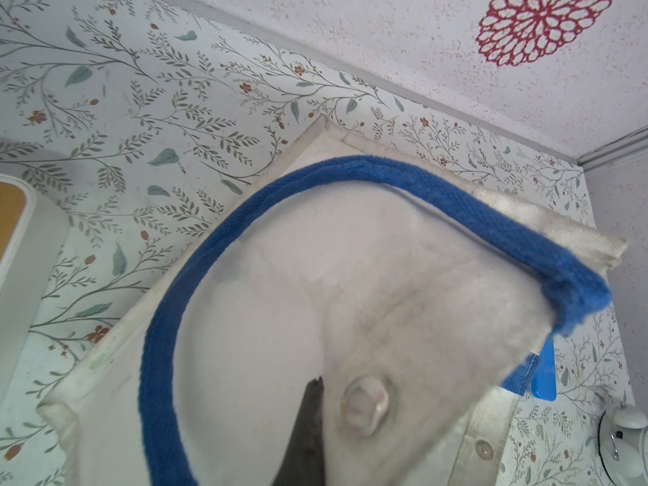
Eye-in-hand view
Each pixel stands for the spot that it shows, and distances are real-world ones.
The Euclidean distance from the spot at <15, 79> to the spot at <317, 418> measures 41.6 cm.
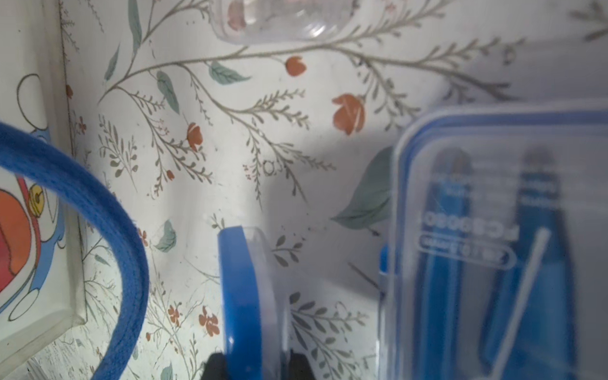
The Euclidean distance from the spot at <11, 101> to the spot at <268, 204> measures 19.5 cm.
